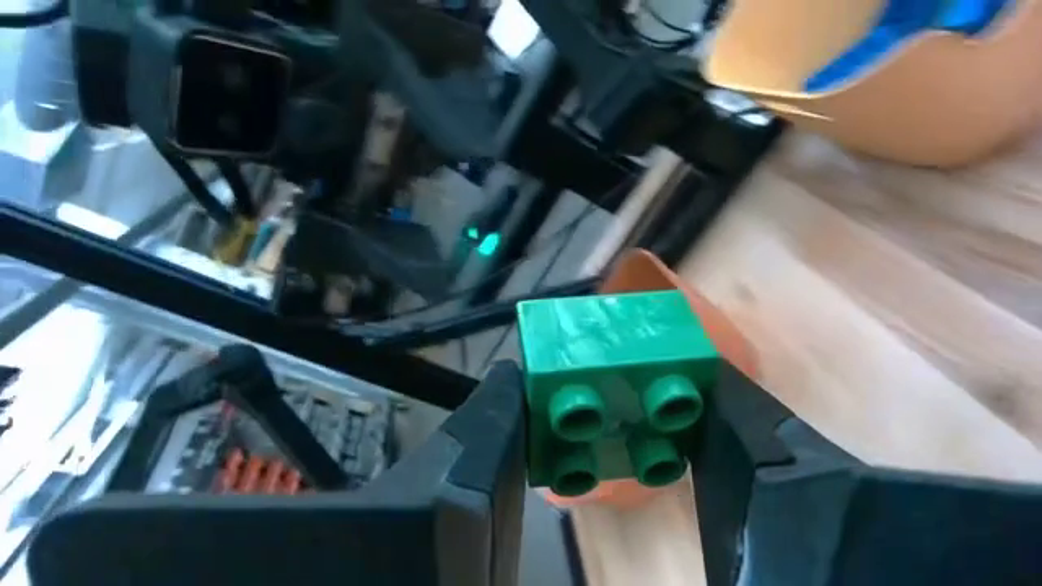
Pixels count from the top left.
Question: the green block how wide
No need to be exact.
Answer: It's about 31 millimeters across.

